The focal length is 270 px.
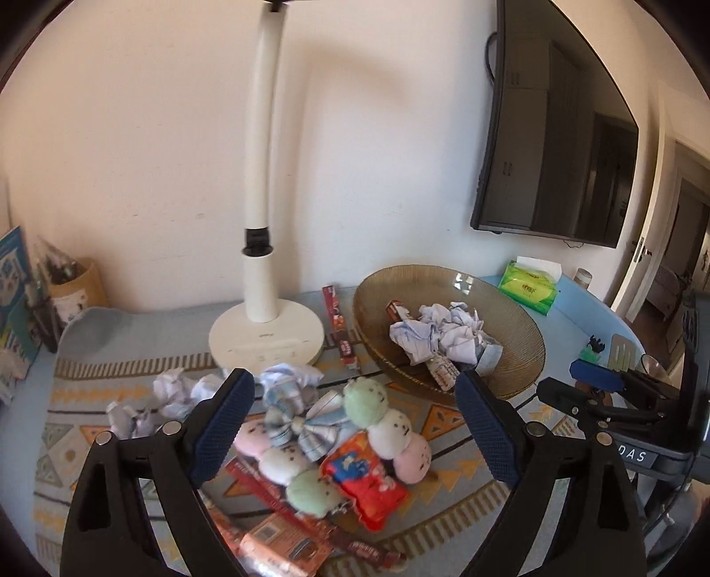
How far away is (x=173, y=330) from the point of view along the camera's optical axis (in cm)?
34.0

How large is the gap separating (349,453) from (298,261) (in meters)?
0.30

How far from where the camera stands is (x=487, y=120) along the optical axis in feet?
1.26

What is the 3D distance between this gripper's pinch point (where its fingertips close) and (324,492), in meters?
0.12

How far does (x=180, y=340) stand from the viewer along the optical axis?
0.33m

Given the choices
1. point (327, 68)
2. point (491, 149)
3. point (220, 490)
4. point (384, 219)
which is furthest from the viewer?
point (384, 219)

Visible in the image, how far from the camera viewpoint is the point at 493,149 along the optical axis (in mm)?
315

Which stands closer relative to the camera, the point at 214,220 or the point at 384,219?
the point at 214,220

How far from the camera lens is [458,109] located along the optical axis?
35.8cm

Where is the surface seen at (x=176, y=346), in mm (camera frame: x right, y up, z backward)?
(-242, -68, -317)

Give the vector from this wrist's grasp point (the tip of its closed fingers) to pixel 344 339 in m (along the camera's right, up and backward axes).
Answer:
(-0.009, -0.020, -0.221)

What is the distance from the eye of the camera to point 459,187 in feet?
1.47

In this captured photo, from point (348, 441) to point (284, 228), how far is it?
299mm

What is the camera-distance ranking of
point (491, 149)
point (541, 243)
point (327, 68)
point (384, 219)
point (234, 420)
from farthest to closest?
1. point (541, 243)
2. point (384, 219)
3. point (491, 149)
4. point (327, 68)
5. point (234, 420)

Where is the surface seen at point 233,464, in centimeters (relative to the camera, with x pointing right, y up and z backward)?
(-10.4, -14.7, -19.1)

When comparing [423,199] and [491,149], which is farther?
[423,199]

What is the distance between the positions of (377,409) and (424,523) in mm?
123

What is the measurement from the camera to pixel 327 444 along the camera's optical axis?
20.6 centimetres

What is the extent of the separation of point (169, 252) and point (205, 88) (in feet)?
0.77

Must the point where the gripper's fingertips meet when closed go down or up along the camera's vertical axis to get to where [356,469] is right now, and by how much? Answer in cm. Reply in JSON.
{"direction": "down", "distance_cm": 10.3}

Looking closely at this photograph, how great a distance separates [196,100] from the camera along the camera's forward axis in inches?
9.29

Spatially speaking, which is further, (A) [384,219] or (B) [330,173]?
(A) [384,219]

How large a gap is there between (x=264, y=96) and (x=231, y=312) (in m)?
0.29

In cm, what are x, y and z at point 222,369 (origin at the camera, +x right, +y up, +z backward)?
(-15.7, -8.9, -29.8)

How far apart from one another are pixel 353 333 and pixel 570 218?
561 mm

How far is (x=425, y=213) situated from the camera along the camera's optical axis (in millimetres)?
453

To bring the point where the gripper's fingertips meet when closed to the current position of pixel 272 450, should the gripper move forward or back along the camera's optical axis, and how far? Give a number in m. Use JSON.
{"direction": "forward", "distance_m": 0.066}
